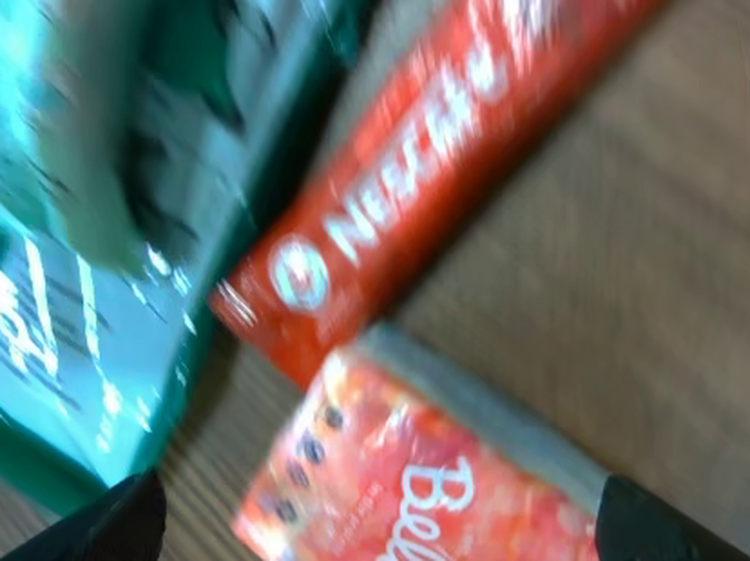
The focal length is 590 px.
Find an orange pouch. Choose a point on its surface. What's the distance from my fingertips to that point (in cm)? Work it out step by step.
Where the fingertips would meet: at (378, 503), depth: about 9.5 cm
Orange pouch: at (540, 19), depth: about 10.1 cm
Ahead = object depth - fingertip depth = 10.1 - 9.5 = 0.6 cm
Right of the fingertips: about 2.8 cm
Down from the fingertips: about -8.1 cm
Distance = sqrt(ahead^2 + right^2 + down^2) = sqrt(0.6^2 + 2.8^2 + (-8.1)^2) = 8.6 cm
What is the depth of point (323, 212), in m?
0.122
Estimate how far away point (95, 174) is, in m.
0.120
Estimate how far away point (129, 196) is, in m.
0.137
